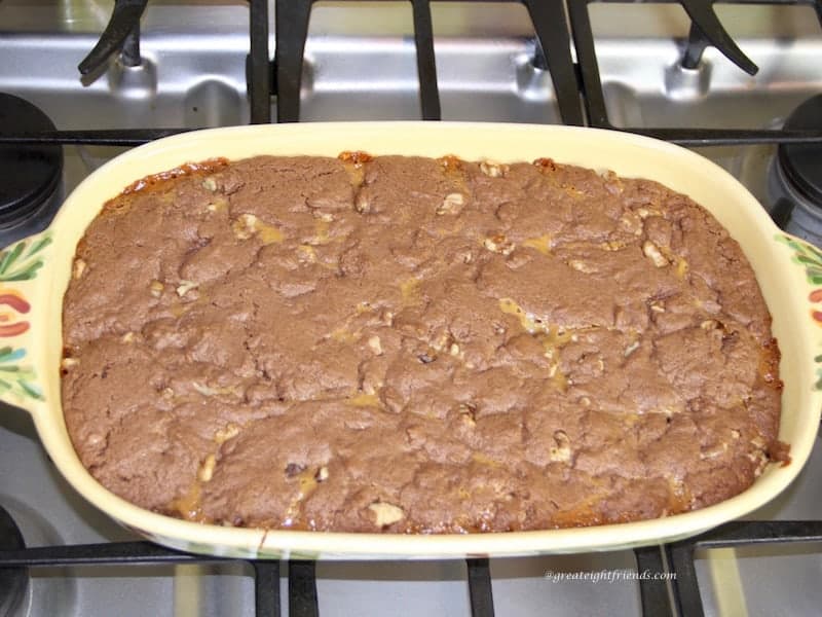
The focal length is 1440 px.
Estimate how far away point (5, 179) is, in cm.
71.2
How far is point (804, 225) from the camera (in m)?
0.76
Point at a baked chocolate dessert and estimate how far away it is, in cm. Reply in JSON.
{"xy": [417, 349], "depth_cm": 65.0}
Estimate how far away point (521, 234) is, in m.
0.69
